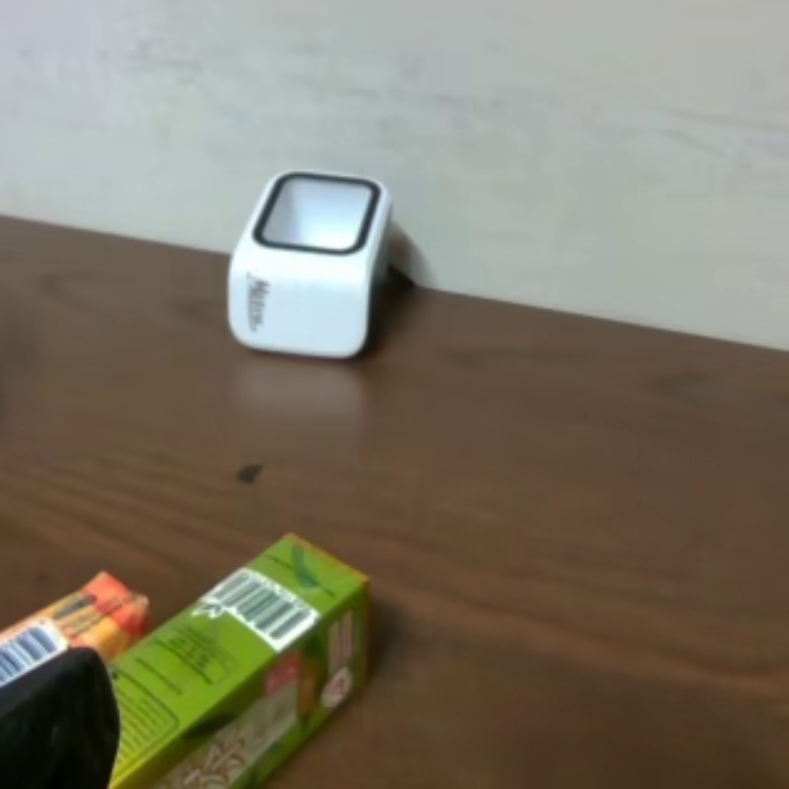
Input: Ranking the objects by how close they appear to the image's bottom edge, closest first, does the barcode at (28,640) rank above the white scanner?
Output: yes
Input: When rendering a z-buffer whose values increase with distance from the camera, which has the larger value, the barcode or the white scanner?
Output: the white scanner
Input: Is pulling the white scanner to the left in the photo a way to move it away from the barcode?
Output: no
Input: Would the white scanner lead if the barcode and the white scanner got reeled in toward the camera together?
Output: no
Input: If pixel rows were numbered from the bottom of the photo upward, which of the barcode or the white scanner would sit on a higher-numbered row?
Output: the white scanner
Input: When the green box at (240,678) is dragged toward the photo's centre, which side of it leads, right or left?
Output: right
